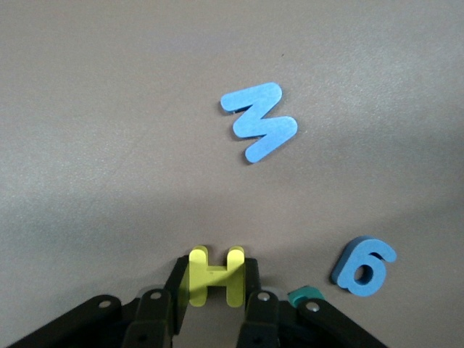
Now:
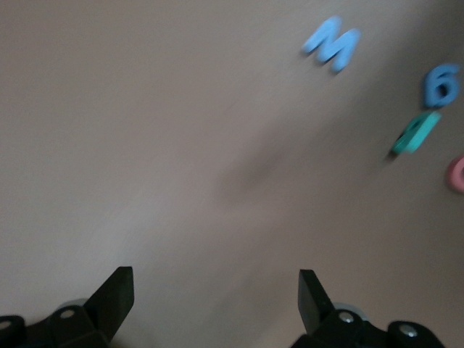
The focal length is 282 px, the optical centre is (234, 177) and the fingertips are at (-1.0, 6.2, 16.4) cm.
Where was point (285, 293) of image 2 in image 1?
out of view
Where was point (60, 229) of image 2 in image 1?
out of view
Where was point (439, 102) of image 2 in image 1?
[352, 287]
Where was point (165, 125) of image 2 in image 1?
out of view
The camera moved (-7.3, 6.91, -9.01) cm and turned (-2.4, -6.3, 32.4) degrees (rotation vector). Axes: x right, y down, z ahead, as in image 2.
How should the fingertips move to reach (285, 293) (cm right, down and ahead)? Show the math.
In image 1: out of view, so can't triangulate
Estimated depth: about 26.7 cm
Right of the camera: about 4.9 cm
Down from the camera: about 11.2 cm
From the fingertips = (right, down, depth) - fingertips = (4.9, 11.2, 26.7) - (-1.0, 6.2, 16.4) = (5.9, 5.0, 10.3) cm
Would the fingertips close on that exact spot? no
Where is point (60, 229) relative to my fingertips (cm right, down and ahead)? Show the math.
In image 1: out of view, so can't triangulate
Estimated depth: about 27.4 cm
Right of the camera: about -17.1 cm
Down from the camera: about 5.2 cm
From the fingertips = (right, down, depth) - fingertips = (-17.1, 5.2, 27.4) - (-1.0, 6.2, 16.4) = (-16.1, -1.0, 11.0) cm
Would the fingertips close on that exact spot? no
